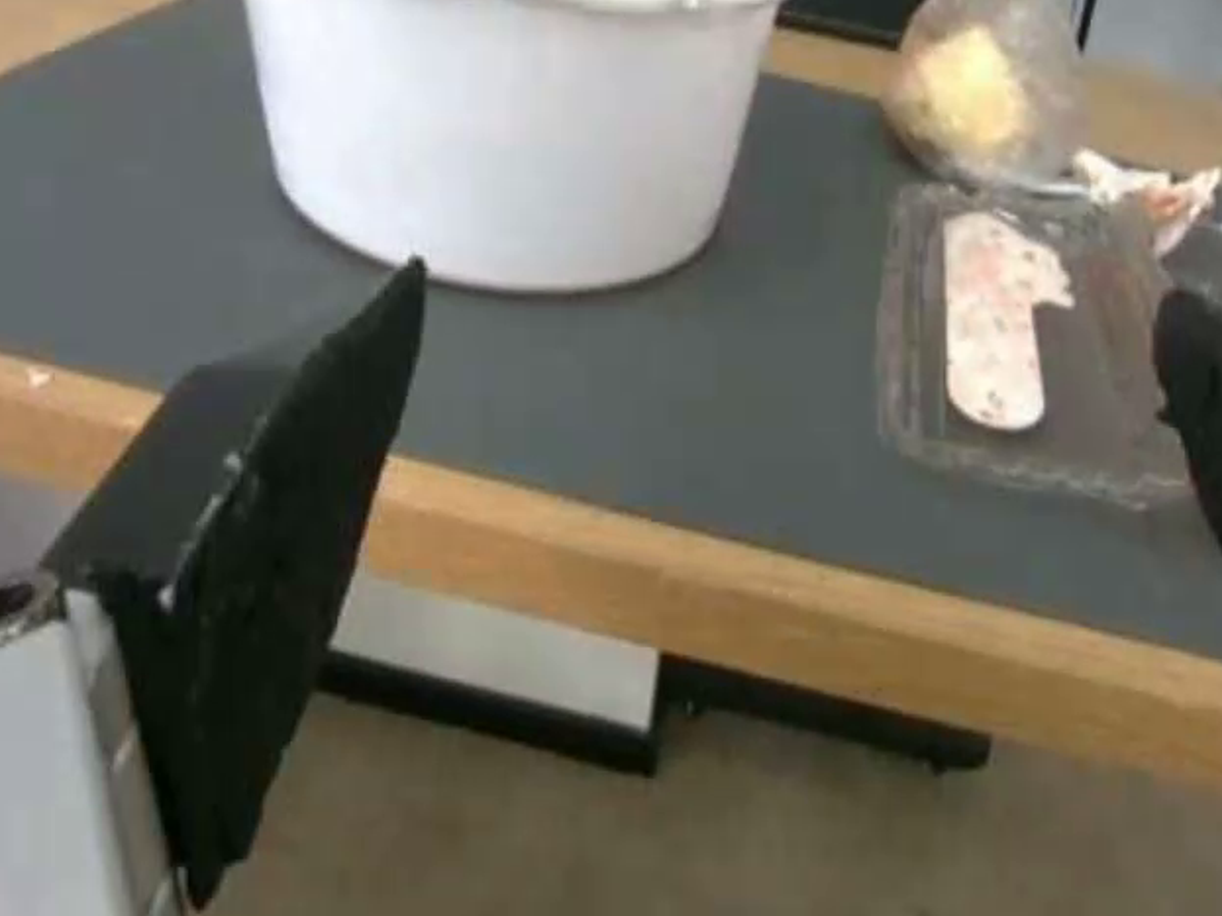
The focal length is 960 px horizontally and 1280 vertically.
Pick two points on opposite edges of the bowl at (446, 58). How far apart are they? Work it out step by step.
Real size ≈ 18.2 cm
Edges: (254, 58), (763, 58)
Size in the image = 763 - 254 = 509 px
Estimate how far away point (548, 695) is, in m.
1.223
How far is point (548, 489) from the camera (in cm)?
27.3
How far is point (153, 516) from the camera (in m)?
0.079
